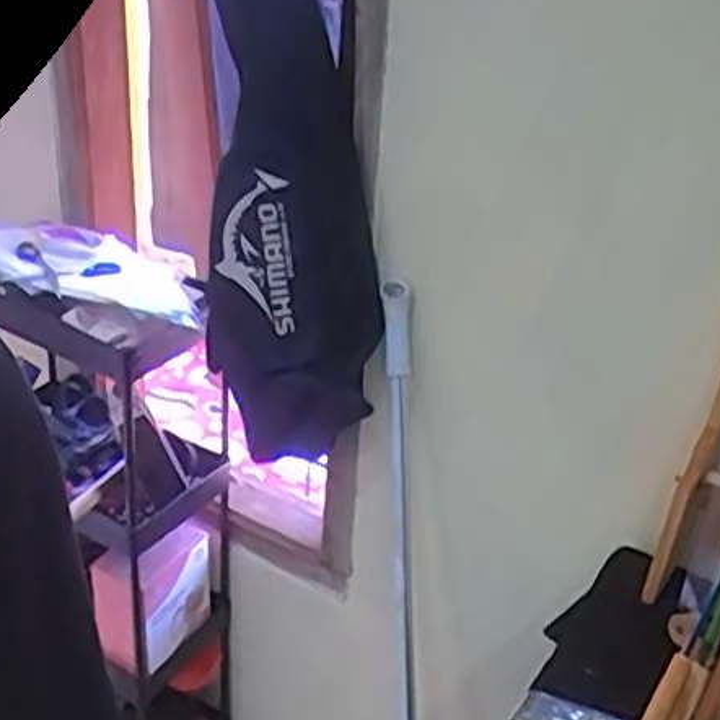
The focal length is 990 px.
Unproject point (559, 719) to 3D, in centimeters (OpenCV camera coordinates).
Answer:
(16.4, 29.5, 82.6)

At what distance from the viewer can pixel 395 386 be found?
1058 mm

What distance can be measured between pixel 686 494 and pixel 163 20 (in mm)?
942

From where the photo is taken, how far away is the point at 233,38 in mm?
998

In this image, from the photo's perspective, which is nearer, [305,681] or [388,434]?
[388,434]

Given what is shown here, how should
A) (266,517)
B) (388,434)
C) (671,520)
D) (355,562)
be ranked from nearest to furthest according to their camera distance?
(671,520), (388,434), (355,562), (266,517)

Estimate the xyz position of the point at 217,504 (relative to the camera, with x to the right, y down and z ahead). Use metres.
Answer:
(-0.198, 0.200, 1.381)

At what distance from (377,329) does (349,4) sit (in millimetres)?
329

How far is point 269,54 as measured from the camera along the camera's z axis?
3.196 feet

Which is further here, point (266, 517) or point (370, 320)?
point (266, 517)

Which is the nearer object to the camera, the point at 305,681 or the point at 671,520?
the point at 671,520

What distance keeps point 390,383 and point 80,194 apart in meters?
0.531

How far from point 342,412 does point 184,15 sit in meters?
0.619

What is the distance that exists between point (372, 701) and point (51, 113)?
0.904m

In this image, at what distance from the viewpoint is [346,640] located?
4.446ft

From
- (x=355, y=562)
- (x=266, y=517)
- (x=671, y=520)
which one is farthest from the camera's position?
(x=266, y=517)

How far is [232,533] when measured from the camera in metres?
1.378

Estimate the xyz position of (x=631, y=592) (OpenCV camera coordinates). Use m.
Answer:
(0.272, 0.232, 1.000)

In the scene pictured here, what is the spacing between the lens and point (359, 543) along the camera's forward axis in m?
1.230

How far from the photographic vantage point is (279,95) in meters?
0.978

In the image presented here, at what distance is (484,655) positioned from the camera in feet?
3.916

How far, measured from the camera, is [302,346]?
101.8cm

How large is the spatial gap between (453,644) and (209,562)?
0.366 m
